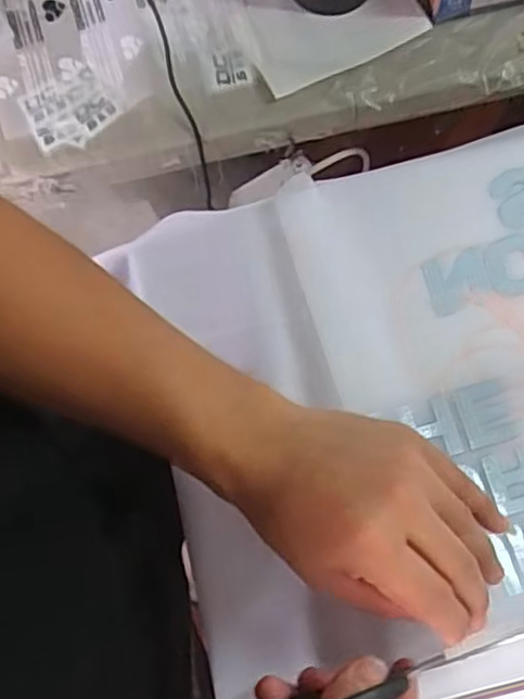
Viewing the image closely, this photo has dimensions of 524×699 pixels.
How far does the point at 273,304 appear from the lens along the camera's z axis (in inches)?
16.82

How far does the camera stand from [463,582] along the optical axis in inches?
12.27

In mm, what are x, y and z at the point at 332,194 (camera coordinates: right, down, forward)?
(45, -96, 438)

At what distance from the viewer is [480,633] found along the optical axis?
1.125 ft

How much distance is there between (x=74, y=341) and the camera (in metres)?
0.319

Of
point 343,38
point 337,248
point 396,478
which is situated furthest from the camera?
point 343,38

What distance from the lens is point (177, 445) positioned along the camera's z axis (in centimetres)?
33.7

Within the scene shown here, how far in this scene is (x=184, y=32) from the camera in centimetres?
62.7

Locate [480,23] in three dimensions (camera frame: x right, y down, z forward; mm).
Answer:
(192, -284, 607)

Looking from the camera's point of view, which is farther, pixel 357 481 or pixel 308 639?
pixel 308 639

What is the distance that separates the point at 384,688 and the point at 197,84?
49.5 centimetres

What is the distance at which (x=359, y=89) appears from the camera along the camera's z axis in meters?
0.595

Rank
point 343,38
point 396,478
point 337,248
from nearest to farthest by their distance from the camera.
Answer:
1. point 396,478
2. point 337,248
3. point 343,38

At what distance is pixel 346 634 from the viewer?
38.1 cm

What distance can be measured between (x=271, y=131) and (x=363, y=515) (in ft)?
1.310

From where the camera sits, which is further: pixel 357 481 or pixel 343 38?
pixel 343 38

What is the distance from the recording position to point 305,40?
1.993 feet

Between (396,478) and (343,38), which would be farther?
(343,38)

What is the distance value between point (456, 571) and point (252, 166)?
0.441m

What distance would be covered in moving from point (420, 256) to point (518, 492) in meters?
0.150

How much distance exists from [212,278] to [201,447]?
0.451 feet

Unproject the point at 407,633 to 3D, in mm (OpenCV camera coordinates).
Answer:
(79, 153, 373)

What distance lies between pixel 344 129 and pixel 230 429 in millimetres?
384
